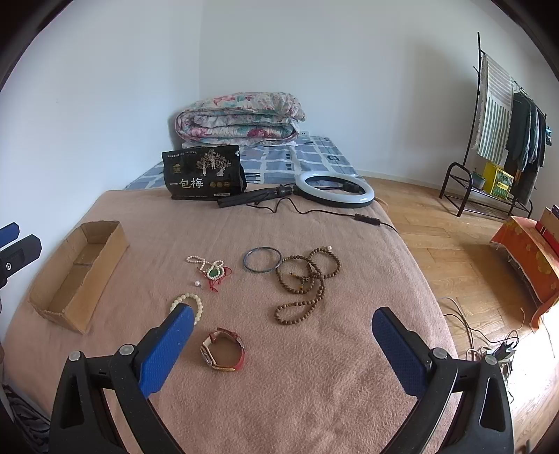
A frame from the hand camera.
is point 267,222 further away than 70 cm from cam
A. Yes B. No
B
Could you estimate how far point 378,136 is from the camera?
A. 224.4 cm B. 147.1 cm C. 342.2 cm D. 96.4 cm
B
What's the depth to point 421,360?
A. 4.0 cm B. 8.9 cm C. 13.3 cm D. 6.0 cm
D
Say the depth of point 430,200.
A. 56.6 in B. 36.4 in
A
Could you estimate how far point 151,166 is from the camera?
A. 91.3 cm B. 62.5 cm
A
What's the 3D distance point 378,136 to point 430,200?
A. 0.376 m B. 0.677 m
B
